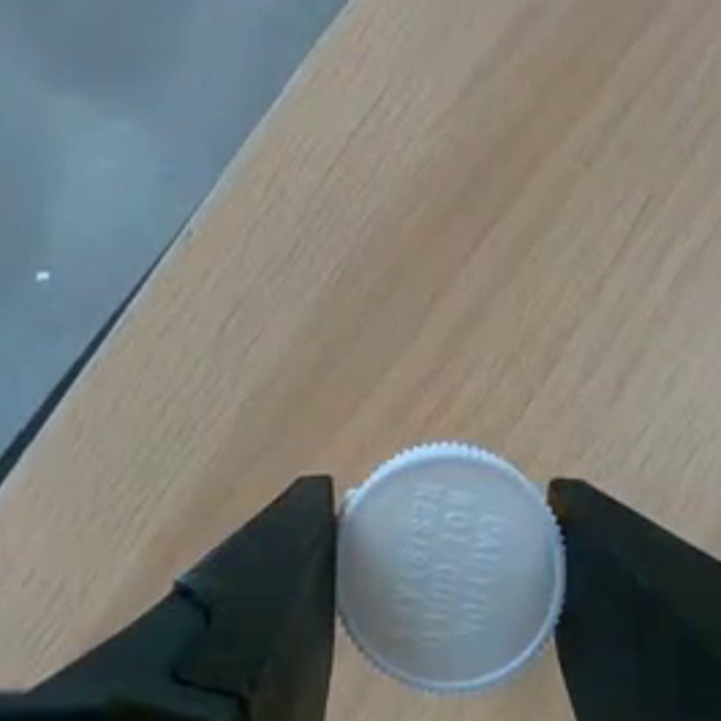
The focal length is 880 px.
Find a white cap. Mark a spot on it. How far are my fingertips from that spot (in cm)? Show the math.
Where the fingertips would meet: at (457, 523), depth ≈ 11.0 cm
White cap: at (447, 564), depth ≈ 9.7 cm
Ahead = object depth - fingertip depth = 9.7 - 11.0 = -1.3 cm
Right of the fingertips ≈ -0.2 cm
Down from the fingertips ≈ 0.2 cm
Straight-line distance = √(ahead² + right² + down²) = √((-1.3)² + (-0.2)² + 0.2²) = 1.3 cm
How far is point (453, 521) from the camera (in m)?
0.10
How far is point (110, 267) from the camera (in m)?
1.08
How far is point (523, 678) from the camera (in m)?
0.15
